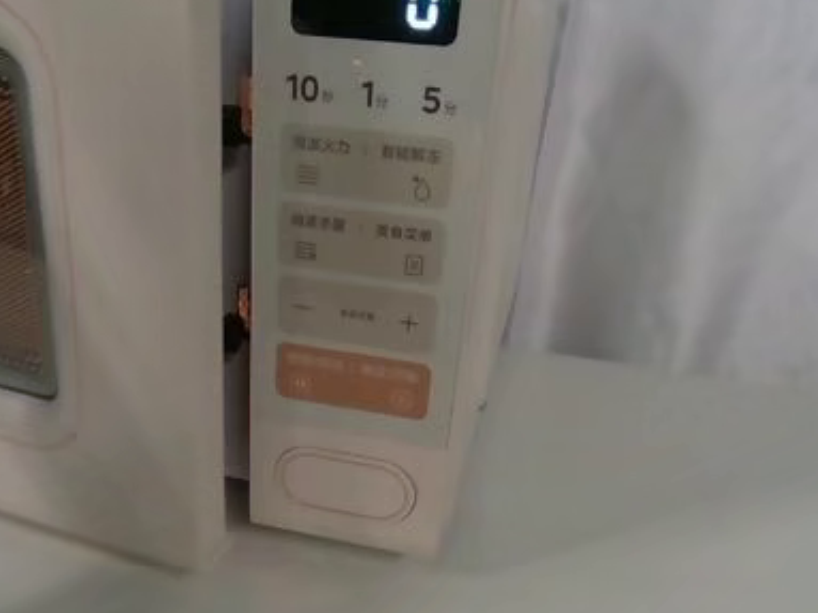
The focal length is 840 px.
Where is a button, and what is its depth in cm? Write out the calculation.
Pixel: (334, 481)
Edges: (275, 470), (416, 497)
Span in the image = √((416 - 275)² + (497 - 470)²) = 144 px
True span ≈ 5.8 cm
Distance from the camera = focal length · true span / span in the image = 840 · 5.8 / 144 = 33.8 cm
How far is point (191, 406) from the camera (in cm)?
30.1
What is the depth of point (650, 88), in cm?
56.1
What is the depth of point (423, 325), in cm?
29.8
